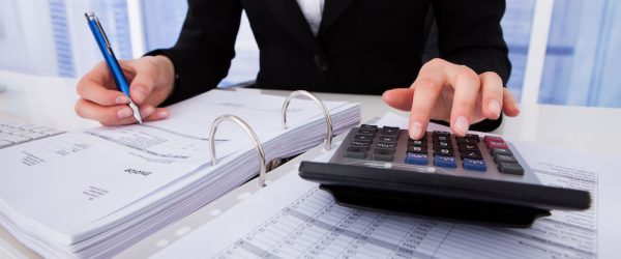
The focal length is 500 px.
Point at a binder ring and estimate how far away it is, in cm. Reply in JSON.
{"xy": [252, 136], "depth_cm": 32.6}
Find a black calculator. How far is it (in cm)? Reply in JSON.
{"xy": [438, 178], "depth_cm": 24.5}
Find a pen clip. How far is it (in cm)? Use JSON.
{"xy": [98, 27], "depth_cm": 47.6}
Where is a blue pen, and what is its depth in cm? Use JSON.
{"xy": [111, 60], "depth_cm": 47.5}
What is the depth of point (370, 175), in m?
0.25
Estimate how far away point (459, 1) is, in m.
0.63
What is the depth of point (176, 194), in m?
0.30
